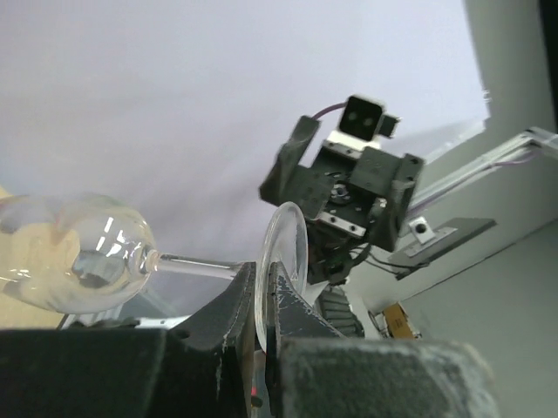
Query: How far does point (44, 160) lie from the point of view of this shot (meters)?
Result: 0.641
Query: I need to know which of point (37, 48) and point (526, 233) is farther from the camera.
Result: point (526, 233)
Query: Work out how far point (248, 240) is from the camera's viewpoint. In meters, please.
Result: 0.840
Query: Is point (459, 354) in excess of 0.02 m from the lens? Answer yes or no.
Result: Yes.
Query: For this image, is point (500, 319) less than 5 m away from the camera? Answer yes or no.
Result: Yes.
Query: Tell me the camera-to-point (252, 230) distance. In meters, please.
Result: 0.824
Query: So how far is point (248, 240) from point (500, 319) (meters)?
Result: 2.409
